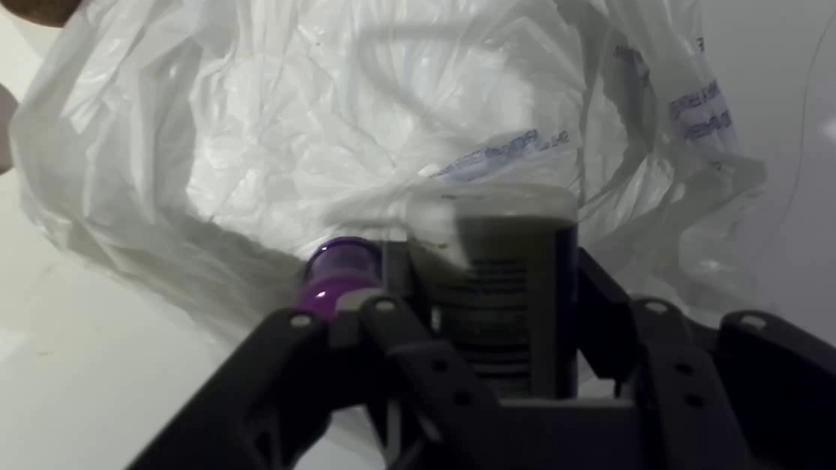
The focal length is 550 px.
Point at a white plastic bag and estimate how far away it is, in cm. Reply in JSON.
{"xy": [292, 70], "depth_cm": 26.3}
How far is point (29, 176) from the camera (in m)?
0.218
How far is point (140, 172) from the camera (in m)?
0.244
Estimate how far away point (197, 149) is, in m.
0.271
